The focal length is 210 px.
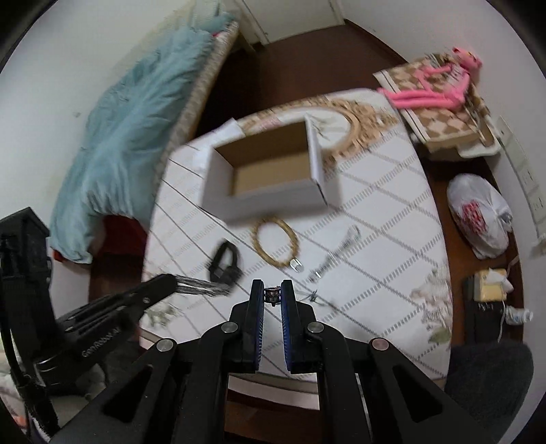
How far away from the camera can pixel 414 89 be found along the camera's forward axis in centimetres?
51.3

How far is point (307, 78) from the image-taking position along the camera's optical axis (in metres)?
1.088

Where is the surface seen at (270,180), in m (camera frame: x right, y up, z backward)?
(-0.002, 0.087, -0.348)

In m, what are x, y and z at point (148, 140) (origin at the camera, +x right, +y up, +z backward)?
(-0.353, 0.264, -0.489)

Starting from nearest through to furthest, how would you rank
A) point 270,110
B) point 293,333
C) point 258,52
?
point 293,333 < point 270,110 < point 258,52

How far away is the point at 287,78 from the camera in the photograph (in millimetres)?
1169

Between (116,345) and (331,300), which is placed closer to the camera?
(116,345)

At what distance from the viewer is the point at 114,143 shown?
43.1cm

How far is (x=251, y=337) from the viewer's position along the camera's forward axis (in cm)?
7.6

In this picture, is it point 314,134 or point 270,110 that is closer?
point 314,134

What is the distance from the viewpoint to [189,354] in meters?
0.064

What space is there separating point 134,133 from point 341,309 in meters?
0.643

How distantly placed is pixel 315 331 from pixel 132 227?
0.658 metres

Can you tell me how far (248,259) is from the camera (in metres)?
0.318

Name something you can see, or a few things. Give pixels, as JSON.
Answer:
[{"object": "plastic bag", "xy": [478, 219]}, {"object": "thin silver necklace", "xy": [313, 296]}, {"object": "small ring", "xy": [296, 263]}]

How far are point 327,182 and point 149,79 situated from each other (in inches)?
62.07

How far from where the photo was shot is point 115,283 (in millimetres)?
1280

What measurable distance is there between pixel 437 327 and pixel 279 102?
1297 millimetres
